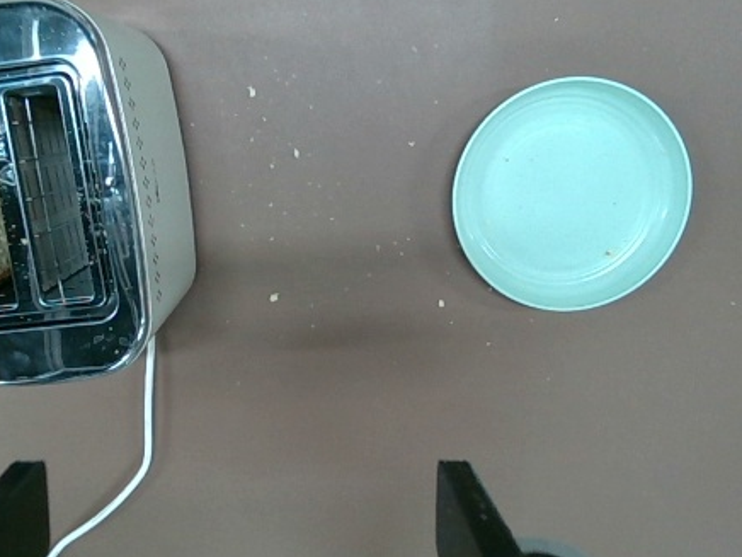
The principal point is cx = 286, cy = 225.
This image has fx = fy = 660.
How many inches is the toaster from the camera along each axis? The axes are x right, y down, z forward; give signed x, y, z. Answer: (-5.3, -3.3, 15.8)
